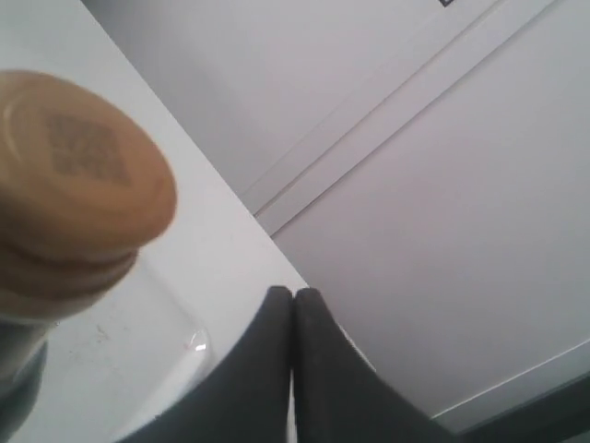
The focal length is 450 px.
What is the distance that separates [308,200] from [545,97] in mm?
515

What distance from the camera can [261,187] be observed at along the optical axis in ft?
3.533

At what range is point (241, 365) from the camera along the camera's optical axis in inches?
3.11

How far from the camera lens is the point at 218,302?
45.4 centimetres

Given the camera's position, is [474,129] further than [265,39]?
No

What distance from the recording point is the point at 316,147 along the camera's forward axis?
1.014 m

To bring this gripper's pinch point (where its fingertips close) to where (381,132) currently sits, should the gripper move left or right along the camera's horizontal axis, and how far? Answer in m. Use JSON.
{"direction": "right", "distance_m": 0.187}

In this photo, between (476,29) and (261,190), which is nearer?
(476,29)

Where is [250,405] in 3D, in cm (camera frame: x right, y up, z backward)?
(-0.6, -3.0, -6.7)

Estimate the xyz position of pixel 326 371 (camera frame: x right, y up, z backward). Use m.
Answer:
(0.006, -0.029, -0.078)

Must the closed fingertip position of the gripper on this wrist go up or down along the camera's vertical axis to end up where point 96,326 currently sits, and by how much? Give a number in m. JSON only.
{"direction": "down", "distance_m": 0.060}

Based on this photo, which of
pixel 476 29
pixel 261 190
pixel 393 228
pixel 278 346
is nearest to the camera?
pixel 278 346

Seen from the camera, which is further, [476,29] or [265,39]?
[265,39]

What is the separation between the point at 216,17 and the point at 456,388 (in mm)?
984

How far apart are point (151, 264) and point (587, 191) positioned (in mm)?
822

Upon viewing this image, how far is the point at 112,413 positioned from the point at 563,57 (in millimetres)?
928

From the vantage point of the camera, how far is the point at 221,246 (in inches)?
20.38

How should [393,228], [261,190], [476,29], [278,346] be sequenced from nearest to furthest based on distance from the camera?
[278,346], [476,29], [393,228], [261,190]

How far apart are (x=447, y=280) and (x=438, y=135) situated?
1.005 feet

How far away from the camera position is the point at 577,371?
91.9 cm

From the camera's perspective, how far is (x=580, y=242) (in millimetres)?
883

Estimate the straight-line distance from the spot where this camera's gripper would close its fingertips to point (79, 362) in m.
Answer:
0.254

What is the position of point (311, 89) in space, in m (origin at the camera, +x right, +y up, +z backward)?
(0.038, 0.247, -0.997)

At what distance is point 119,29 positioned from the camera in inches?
44.32

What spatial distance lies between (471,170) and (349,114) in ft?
0.901

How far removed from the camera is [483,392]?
99.2cm

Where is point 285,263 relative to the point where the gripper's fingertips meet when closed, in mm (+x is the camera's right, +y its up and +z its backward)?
(-10, -49, -475)
